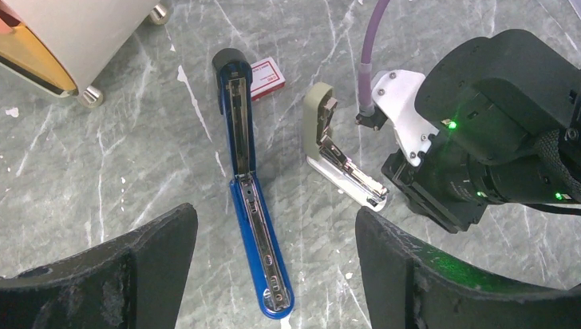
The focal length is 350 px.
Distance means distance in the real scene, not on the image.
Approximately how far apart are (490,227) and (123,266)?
44.9 cm

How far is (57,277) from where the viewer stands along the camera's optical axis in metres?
0.069

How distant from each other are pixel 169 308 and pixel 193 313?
254 millimetres

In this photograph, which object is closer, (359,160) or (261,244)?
(261,244)

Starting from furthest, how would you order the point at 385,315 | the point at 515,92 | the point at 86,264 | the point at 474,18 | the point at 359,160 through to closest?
1. the point at 474,18
2. the point at 359,160
3. the point at 515,92
4. the point at 385,315
5. the point at 86,264

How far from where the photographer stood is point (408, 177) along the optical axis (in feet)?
0.982

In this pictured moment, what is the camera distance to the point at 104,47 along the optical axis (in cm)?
29.1

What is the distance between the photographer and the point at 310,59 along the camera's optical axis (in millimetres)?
438

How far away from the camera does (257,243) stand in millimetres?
345

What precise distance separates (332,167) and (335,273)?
4.59 inches

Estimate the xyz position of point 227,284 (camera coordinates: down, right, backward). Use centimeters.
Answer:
(12.5, -6.5, -35.4)

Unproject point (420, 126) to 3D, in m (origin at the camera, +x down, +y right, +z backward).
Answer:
(-0.033, 0.113, -0.298)

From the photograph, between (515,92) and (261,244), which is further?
(261,244)

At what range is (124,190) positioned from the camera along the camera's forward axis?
0.360 meters

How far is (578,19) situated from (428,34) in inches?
10.63

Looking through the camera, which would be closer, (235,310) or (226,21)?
(235,310)

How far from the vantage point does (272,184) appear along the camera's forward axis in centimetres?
39.0

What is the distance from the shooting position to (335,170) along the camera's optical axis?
1.251 feet

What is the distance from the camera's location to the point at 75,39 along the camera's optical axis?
9.74 inches

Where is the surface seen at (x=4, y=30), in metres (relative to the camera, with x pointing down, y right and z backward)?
(-0.080, -0.171, -0.204)

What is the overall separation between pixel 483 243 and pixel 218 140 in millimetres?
341

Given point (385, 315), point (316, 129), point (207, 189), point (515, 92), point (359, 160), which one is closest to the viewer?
point (385, 315)

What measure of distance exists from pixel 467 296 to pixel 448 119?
0.561ft
